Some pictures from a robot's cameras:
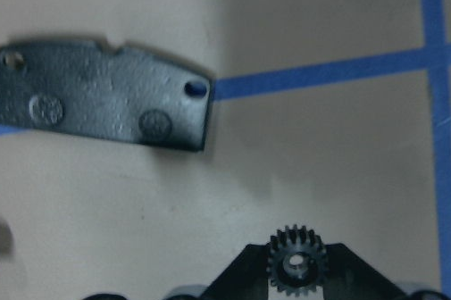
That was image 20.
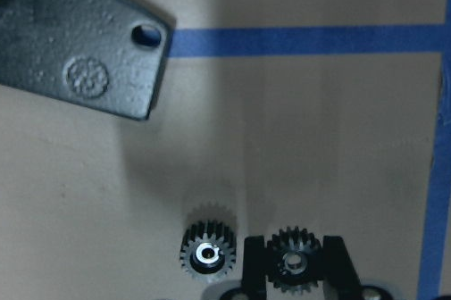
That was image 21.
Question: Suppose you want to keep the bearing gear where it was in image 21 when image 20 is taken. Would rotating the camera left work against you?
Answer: Yes.

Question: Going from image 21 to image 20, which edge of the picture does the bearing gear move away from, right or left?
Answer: Left.

